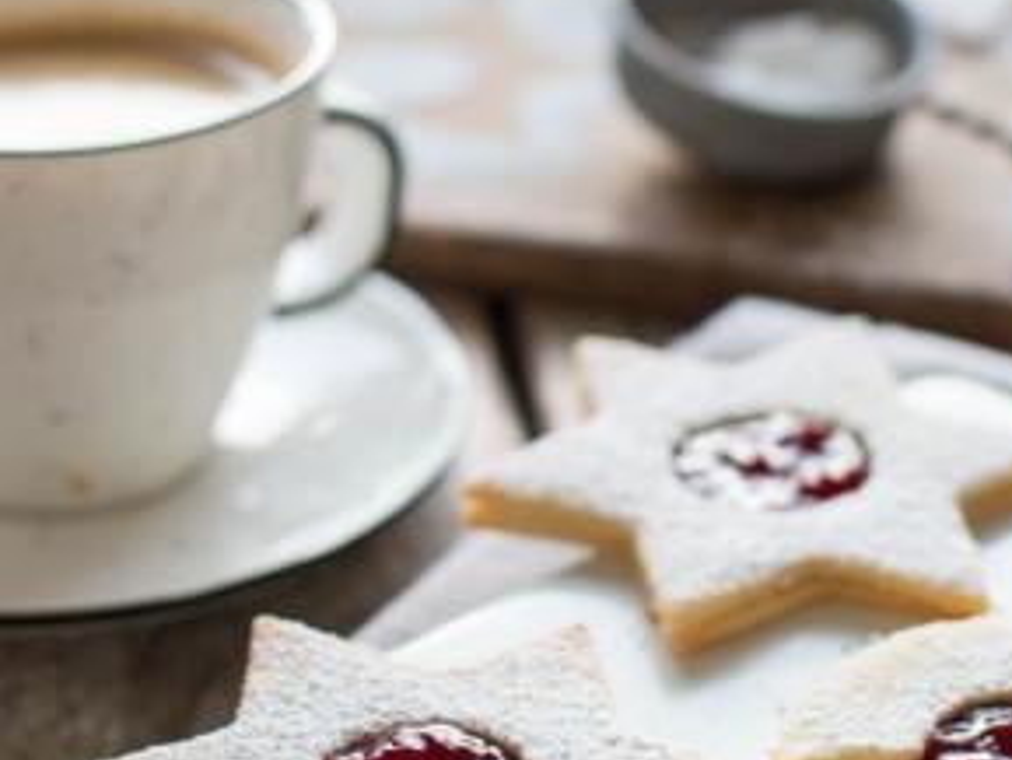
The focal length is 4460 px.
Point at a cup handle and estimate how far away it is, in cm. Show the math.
Position in the image: (344, 204)
Edge pixels: (309, 309), (372, 110)
Apparent span = sqrt((372 - 309)**2 + (309 - 110)**2) = 209 px
Actual span ~ 3.2 cm
Depth = focal length * actual span / apparent span = 4460 * 3.2 / 209 = 68.3 cm
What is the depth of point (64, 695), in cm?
61.5
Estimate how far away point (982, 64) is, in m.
0.820
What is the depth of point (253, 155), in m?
0.619
